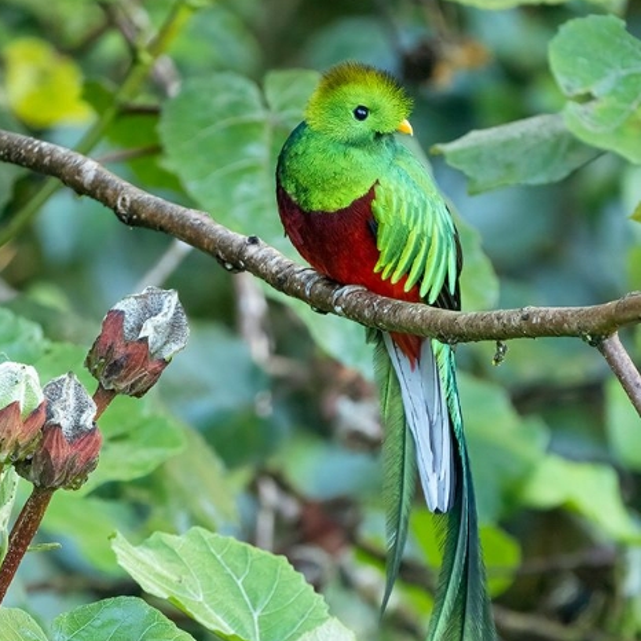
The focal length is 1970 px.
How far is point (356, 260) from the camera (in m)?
1.766
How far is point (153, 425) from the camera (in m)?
1.778
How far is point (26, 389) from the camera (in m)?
1.186
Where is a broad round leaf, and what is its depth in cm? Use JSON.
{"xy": [229, 589], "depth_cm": 147.9}
